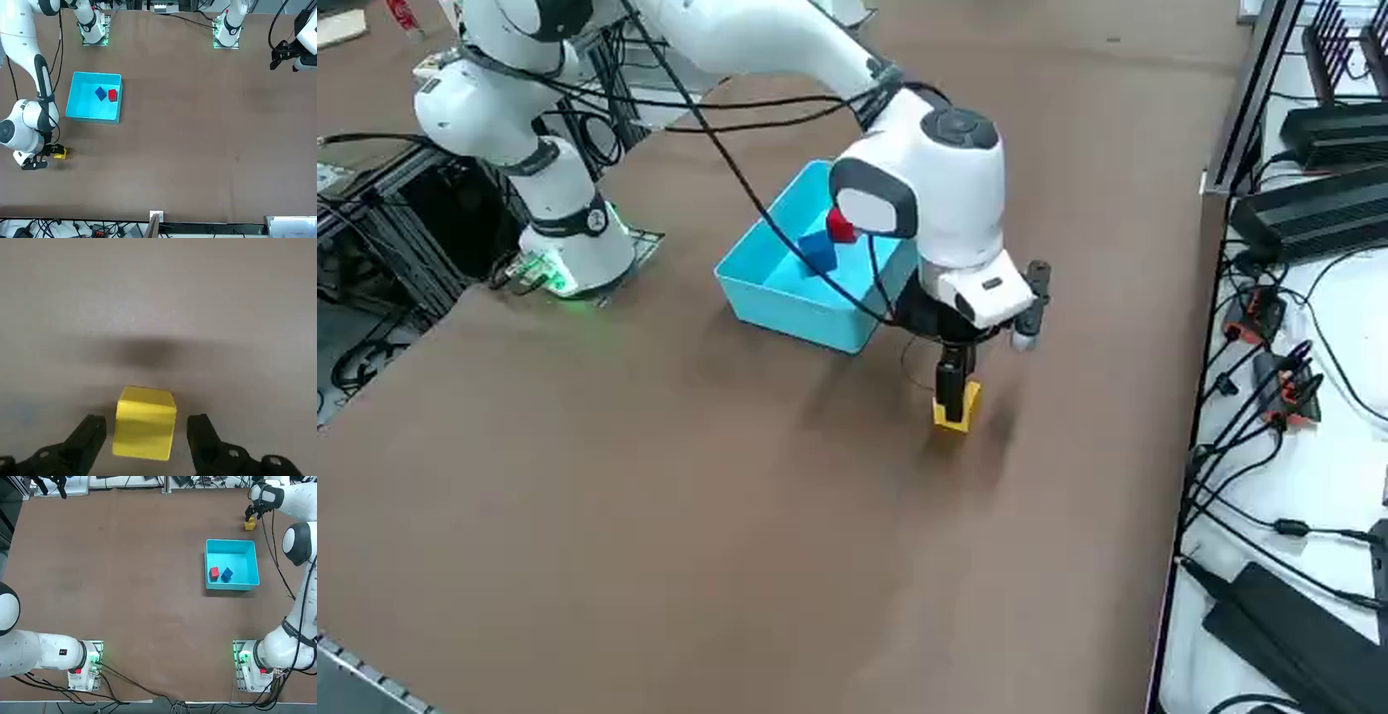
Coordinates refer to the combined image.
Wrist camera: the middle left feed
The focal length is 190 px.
Can I get the width of the yellow block seen at (145, 412), in metres? No need to be exact. 0.05 metres.
